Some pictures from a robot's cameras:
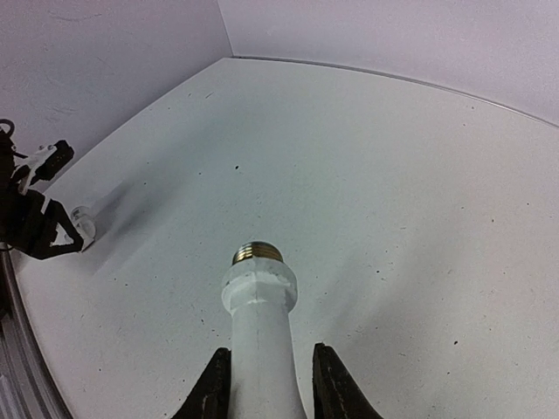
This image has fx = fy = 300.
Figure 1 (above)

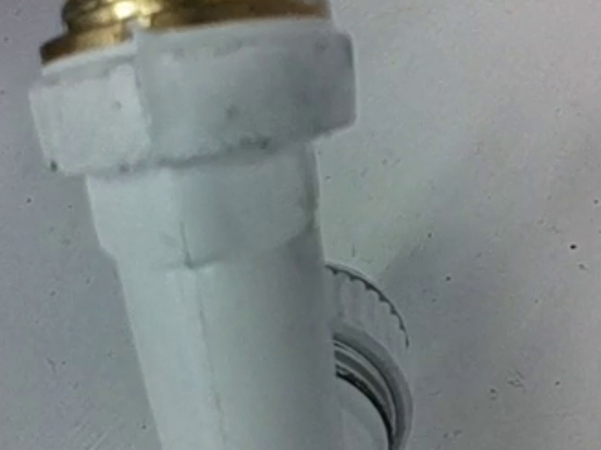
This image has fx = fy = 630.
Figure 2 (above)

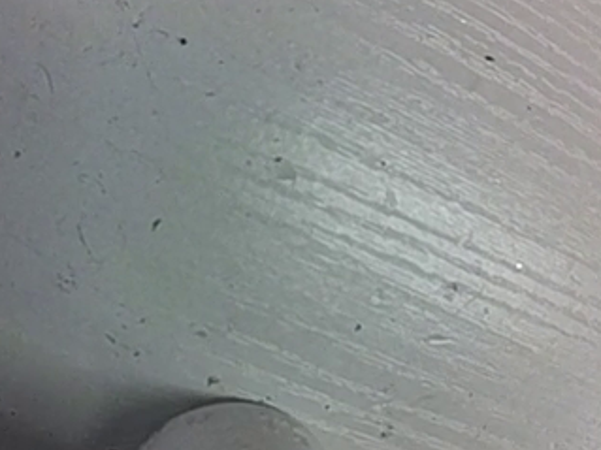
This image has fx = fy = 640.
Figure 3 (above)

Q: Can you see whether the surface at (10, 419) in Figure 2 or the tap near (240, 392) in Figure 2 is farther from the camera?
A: I think the surface at (10, 419) in Figure 2.
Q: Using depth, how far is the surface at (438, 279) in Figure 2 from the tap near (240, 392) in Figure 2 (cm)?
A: The distance is about 19.3 cm.
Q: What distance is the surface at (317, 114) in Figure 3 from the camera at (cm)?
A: About 10.1 cm.
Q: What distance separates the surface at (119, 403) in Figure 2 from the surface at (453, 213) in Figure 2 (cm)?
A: approx 14.8 cm
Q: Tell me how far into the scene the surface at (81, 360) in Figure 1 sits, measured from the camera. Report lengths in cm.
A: 25.7 cm.
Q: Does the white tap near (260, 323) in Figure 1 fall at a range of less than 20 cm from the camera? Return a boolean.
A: True
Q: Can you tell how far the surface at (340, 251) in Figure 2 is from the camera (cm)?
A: Around 24.4 cm.
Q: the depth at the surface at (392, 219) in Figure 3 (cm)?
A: That's 10.6 cm.
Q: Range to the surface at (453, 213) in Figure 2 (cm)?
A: Around 24.6 cm.
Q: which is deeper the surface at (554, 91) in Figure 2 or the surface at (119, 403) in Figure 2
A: The surface at (554, 91) in Figure 2 is deeper.
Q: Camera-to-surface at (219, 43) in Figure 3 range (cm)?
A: Approximately 9.7 cm.
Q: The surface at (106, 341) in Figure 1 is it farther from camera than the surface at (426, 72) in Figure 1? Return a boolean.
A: False
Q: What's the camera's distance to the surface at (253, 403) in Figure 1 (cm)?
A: Depth: 6.2 cm.
